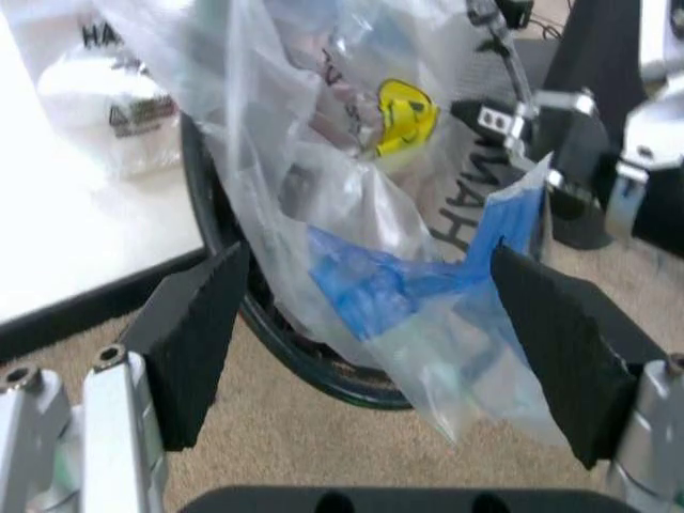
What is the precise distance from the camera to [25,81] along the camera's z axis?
356 millimetres

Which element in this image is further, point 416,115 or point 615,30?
point 615,30

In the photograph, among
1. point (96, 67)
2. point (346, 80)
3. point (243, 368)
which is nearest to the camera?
point (346, 80)

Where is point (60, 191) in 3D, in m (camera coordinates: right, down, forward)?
(-0.340, -0.060, 0.418)

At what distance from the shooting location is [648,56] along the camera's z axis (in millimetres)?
194

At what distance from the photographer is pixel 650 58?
7.63 inches

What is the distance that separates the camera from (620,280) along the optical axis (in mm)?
641

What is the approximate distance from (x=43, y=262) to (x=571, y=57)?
86.3 cm

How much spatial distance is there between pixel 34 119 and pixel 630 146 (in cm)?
52.5

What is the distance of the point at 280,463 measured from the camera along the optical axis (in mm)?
436

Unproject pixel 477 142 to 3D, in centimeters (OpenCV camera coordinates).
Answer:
(10.8, -6.8, 27.3)

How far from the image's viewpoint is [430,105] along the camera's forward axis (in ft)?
0.896

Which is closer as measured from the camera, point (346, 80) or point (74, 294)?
point (346, 80)

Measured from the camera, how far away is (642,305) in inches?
23.94

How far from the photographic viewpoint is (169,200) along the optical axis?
0.492 metres

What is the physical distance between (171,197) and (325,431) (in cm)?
32.5

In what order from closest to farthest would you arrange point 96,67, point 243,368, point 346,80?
1. point 346,80
2. point 96,67
3. point 243,368

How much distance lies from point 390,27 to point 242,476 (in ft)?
1.318

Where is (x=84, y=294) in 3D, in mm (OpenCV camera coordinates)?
(-365, 39, 491)

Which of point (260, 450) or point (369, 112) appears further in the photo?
point (260, 450)

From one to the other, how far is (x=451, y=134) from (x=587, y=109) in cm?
10.1

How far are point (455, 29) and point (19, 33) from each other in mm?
385

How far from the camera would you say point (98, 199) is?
444 mm
